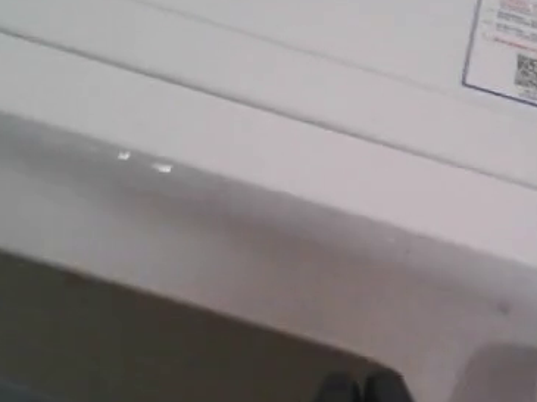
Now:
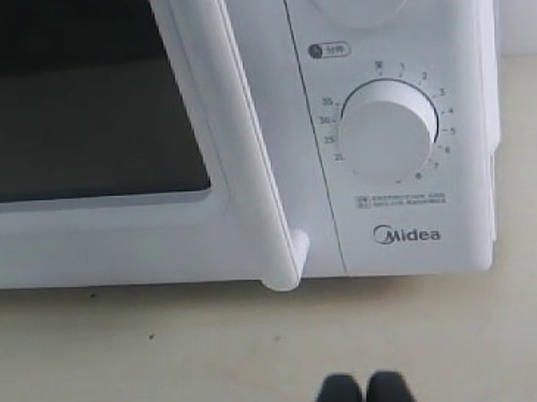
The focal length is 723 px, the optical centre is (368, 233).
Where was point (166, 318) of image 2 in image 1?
out of view
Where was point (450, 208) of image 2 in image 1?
out of view
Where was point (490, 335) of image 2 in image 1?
out of view
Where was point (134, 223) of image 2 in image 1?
out of view
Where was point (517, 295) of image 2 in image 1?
out of view
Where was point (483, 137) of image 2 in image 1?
out of view
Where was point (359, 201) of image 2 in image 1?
out of view
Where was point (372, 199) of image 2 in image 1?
out of view
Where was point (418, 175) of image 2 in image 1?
out of view
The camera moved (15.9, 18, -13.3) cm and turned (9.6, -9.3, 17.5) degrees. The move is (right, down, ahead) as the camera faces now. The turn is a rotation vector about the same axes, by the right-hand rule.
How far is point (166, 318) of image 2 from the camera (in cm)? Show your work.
Match in image 1: out of view, so can't triangulate
Depth ≈ 41.9 cm
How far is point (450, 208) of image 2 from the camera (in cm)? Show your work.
Match in image 1: out of view, so can't triangulate
Depth ≈ 35.8 cm
